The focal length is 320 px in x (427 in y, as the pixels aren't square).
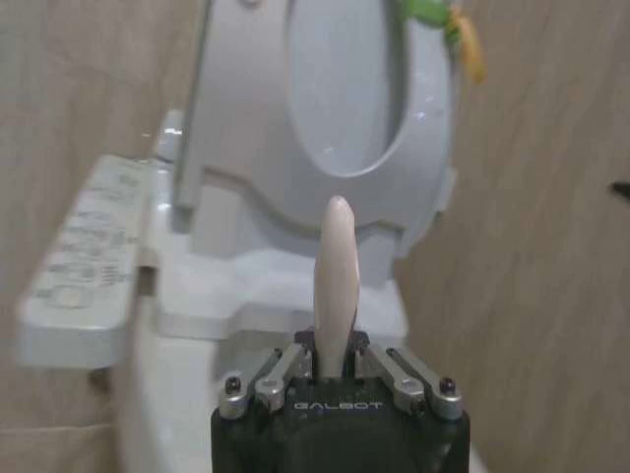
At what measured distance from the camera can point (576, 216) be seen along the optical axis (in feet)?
2.045

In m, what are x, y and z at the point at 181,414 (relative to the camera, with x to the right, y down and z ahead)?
(-0.121, 0.114, 0.280)

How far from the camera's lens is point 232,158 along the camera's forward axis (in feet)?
1.315

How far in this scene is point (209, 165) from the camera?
39.4 cm

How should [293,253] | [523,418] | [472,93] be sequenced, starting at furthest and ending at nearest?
[472,93] → [523,418] → [293,253]

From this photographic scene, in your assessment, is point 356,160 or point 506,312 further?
point 506,312

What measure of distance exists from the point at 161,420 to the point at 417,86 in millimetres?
456

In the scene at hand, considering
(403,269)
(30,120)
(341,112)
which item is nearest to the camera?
(341,112)

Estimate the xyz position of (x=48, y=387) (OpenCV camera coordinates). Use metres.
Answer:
(-0.564, 0.229, 0.664)

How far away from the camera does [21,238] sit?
1.982ft

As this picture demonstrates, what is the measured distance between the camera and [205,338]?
34.2 cm

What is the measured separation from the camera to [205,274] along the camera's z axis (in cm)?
37.4

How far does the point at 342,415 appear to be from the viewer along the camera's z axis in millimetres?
119

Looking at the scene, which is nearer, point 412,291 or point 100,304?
point 100,304

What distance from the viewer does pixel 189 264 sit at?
1.218ft

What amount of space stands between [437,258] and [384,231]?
42.0 cm

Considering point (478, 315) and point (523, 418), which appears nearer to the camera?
point (523, 418)

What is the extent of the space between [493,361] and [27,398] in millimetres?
990

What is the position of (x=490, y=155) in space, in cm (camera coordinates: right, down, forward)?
(42.2, -15.8, 79.0)

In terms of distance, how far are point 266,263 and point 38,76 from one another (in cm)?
51.5

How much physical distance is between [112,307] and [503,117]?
0.848 meters

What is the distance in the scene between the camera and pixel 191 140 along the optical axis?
0.374 meters

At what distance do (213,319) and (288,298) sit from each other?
97 millimetres
